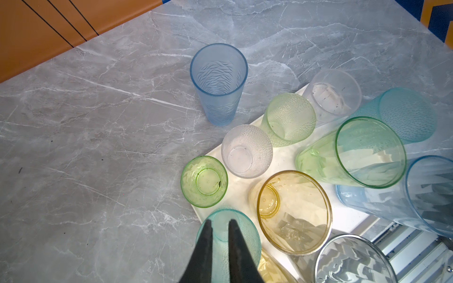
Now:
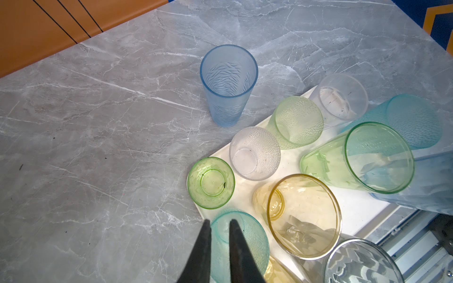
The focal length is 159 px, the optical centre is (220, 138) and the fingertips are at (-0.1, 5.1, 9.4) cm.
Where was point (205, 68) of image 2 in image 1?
[196, 68]
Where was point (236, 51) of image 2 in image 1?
[226, 50]
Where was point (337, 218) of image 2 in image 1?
[327, 214]
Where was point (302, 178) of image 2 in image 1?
[294, 175]
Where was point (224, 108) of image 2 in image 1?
[216, 107]
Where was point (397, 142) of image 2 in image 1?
[389, 136]
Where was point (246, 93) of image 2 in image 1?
[236, 91]
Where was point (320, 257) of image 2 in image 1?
[310, 253]
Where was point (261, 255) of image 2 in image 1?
[254, 252]
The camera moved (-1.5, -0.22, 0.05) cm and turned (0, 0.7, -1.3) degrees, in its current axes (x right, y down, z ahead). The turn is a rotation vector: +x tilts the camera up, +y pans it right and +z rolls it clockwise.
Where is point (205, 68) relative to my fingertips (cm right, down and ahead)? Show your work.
In image 1: (196, 68)
Lens distortion: small
Without the rotation = (196, 68) rotated by (0, -0.7, 1.3) degrees = (196, 67)
Shift in x = 196 - 205 = -9 px, too small to triangulate
Depth ~ 23.7 cm
Right of the camera ~ -2.3 cm
Down from the camera ~ -9.7 cm
Offset = (right, down, depth) - fingertips = (-2.3, -9.7, 23.7) - (-0.1, 5.1, 9.4) = (-2.2, -14.8, 14.3) cm
Would the fingertips close on that exact spot? no
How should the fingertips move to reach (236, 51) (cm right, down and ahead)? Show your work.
In image 1: (226, 50)
Lens distortion: small
Without the rotation = (226, 50) rotated by (0, -0.7, 1.3) degrees = (226, 50)
Shift in x = 226 - 236 = -10 px
Pixels from centre = 226 - 220 = 6 px
Depth = (focal length * move right - pixels from centre * move ahead) / shift = (159 * (-1.5) - 6 * 0.05) / (-10) = (-238.5 - 0.3) / (-10) = -238.8 / (-10) = 23.9 cm
Right of the camera ~ 2.3 cm
Down from the camera ~ -12.2 cm
Offset = (right, down, depth) - fingertips = (2.3, -12.2, 23.9) - (-0.1, 5.1, 9.4) = (2.4, -17.3, 14.5) cm
Would the fingertips close on that exact spot? no
